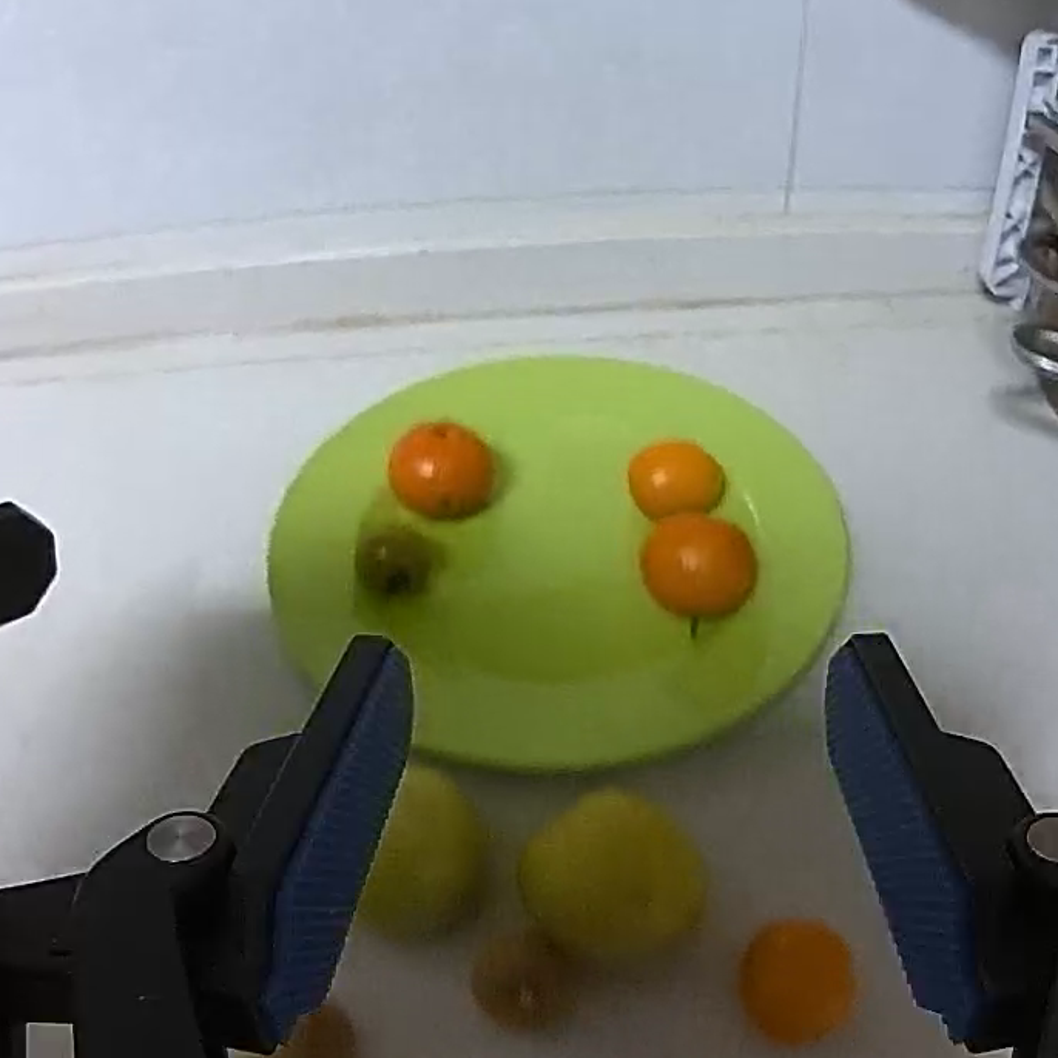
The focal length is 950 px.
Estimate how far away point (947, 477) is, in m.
0.41
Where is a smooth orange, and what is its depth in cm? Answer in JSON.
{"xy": [798, 969], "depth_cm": 21.0}
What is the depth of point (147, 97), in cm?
43.2
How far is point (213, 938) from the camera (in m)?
0.07
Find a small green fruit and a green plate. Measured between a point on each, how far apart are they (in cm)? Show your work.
Small green fruit: pixel (429, 864), depth ≈ 22.7 cm
Green plate: pixel (540, 648), depth ≈ 32.8 cm
Offset in the image plane ≈ 4.1 cm
Depth offset = 32.8 - 22.7 = 10.1 cm
Straight-line distance = √(offset in the image plane² + depth offset²) = √(4.1² + 10.1²) = 10.9 cm
